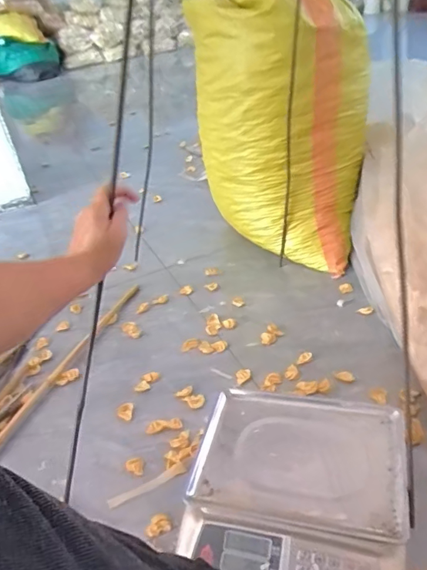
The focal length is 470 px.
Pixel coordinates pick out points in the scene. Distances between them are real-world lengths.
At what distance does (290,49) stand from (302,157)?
26.9 cm

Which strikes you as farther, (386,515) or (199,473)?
(199,473)

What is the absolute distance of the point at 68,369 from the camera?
1147mm

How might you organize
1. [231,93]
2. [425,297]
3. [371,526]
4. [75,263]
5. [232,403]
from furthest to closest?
[231,93]
[425,297]
[232,403]
[371,526]
[75,263]

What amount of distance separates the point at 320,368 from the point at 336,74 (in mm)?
717

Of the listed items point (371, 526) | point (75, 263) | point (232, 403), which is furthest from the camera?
point (232, 403)

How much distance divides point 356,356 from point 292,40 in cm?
74.9

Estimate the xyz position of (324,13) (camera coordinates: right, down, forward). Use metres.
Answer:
(0.250, -0.611, 1.057)

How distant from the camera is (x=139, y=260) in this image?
1.530 metres

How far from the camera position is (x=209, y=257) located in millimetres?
1507

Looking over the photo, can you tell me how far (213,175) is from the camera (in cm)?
140.0

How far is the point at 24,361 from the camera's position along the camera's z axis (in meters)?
1.201

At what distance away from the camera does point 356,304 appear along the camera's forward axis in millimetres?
1242

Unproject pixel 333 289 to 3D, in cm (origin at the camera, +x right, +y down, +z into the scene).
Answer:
(33.6, 1.3, 130.2)

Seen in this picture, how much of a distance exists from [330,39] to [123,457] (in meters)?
1.037

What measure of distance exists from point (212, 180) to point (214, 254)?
0.234 metres

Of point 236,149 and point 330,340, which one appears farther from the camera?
point 236,149

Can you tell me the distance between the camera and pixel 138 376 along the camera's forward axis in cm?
113.6

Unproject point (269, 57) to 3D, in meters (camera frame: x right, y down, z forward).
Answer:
(0.131, -0.534, 1.106)

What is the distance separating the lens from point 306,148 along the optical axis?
1241mm

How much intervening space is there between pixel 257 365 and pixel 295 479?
38.8 centimetres

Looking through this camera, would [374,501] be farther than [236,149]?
No

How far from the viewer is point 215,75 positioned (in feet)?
4.051
